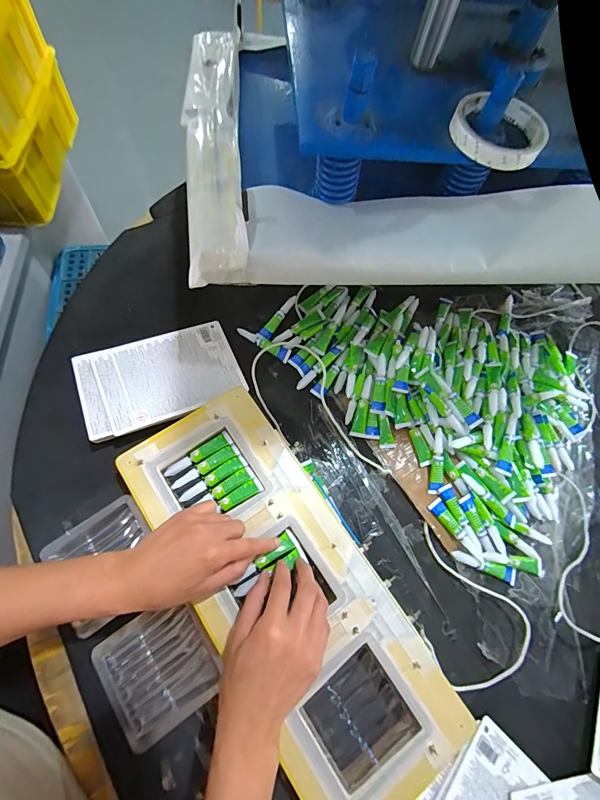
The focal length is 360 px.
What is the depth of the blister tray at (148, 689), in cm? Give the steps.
Endpoints: (127, 622), (182, 722)
Real span ~ 11.5 cm
Span in the image = sqrt((182 - 127)**2 + (722 - 622)**2) = 114 px
Depth = focal length * real span / span in the image = 360 * 11.5 / 114 = 36.3 cm
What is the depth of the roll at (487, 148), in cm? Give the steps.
Endpoints: (448, 131), (549, 132)
Real span ~ 9.8 cm
Span in the image = sqrt((549 - 448)**2 + (132 - 131)**2) = 101 px
Depth = focal length * real span / span in the image = 360 * 9.8 / 101 = 34.9 cm
